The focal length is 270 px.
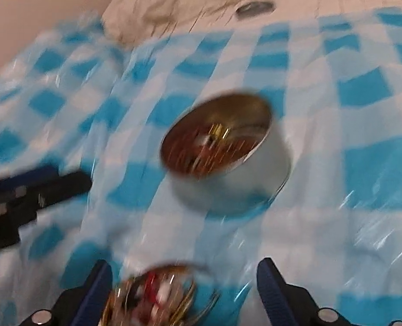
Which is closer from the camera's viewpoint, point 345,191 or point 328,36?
point 345,191

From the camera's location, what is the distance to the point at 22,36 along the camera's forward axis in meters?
0.664

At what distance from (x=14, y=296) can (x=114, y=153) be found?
0.685 feet

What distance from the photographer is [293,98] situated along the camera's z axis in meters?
0.264

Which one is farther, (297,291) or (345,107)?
(345,107)

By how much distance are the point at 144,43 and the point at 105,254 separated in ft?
1.380

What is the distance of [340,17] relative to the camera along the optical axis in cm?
38.9

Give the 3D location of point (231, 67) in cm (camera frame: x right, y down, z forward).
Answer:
(4.5, -14.1, 37.2)

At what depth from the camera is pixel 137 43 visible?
707 millimetres

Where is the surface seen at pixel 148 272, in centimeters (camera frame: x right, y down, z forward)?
(-3.7, 7.7, 17.4)

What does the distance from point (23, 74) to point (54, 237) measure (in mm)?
398

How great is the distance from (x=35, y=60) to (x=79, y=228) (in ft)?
1.394

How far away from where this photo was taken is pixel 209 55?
1.423 ft

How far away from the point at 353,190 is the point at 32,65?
0.593 m

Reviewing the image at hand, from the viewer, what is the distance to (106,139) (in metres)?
0.334

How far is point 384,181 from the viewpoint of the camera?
0.474 feet

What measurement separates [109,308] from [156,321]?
4.1 cm

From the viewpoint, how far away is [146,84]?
393 mm

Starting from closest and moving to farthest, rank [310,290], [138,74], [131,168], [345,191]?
1. [310,290]
2. [345,191]
3. [131,168]
4. [138,74]

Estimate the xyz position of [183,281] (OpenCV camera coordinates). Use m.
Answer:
(-0.011, 0.078, 0.163)

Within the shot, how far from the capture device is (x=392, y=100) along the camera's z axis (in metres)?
0.181

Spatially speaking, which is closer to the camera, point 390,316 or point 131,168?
point 390,316

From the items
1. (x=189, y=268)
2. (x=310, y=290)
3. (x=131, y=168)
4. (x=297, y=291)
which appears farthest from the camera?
(x=131, y=168)
